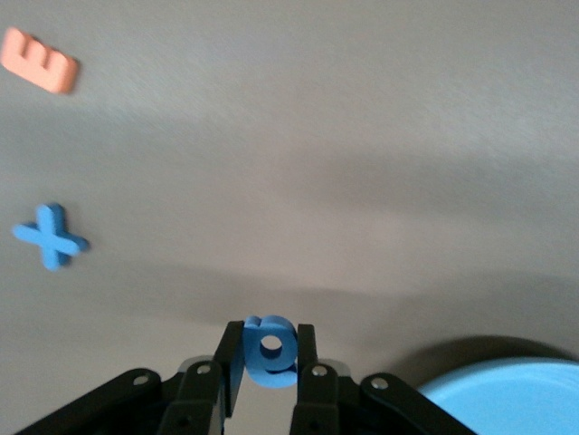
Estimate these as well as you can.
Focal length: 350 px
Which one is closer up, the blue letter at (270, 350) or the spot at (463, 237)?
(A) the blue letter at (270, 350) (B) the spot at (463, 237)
A
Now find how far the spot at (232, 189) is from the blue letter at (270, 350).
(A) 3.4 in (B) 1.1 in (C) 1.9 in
A
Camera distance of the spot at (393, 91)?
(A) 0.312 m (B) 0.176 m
B
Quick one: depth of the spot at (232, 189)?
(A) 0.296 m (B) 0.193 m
B
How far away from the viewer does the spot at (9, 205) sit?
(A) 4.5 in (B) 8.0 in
B
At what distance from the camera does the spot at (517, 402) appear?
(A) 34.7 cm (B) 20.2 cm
B
